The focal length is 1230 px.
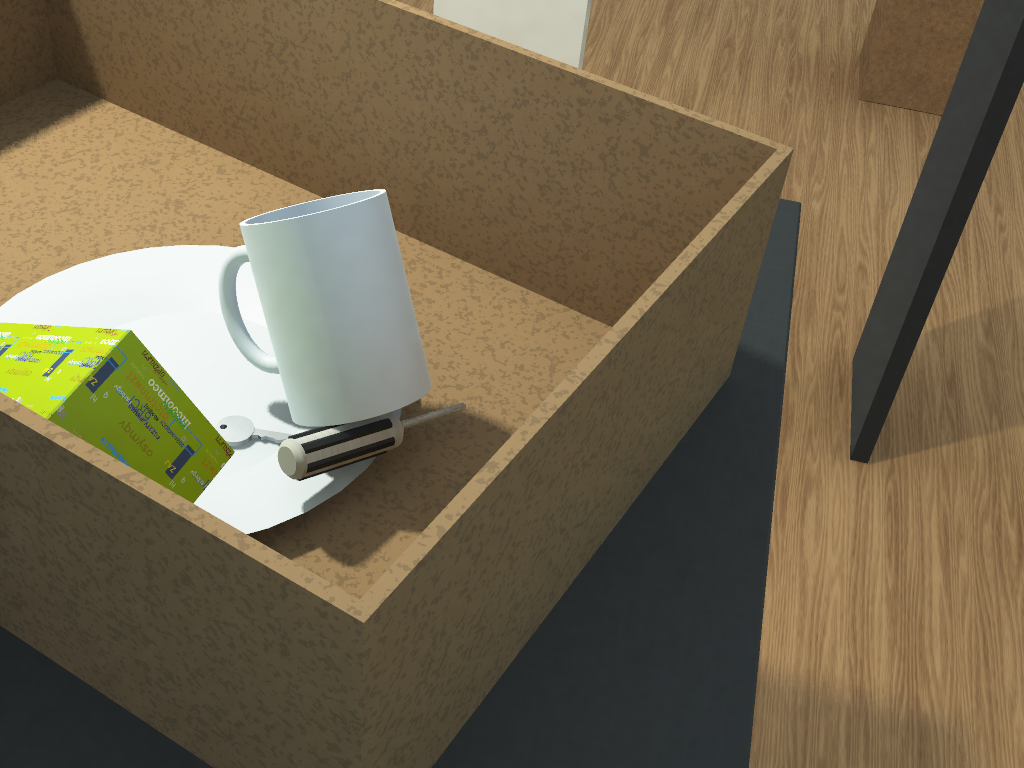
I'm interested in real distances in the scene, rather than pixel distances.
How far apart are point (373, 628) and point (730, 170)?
38.9cm

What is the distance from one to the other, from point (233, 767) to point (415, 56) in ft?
1.482

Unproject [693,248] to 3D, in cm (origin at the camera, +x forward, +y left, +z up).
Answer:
(60.6, -8.9, 6.7)

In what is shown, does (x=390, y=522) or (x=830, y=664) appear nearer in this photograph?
(x=390, y=522)

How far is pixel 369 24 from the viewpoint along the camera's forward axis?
2.598 ft

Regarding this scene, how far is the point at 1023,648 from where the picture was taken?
5.959 ft

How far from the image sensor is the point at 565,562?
63.0 cm

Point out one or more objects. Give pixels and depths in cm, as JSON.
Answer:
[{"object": "mug", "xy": [330, 308], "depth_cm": 64.0}, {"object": "screwdriver", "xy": [347, 443], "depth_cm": 65.7}]

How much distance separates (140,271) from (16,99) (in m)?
0.267

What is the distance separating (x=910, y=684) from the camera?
1.749 meters

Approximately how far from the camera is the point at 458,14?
206.9 cm

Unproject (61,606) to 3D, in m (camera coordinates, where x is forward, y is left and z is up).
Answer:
(0.553, 0.202, -0.100)

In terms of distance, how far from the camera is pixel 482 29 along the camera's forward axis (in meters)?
2.077

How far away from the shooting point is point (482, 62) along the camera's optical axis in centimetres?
76.1

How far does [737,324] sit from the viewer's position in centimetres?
75.5

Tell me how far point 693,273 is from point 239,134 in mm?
440

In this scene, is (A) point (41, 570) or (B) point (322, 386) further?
(B) point (322, 386)

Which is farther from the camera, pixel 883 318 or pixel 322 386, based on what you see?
pixel 883 318
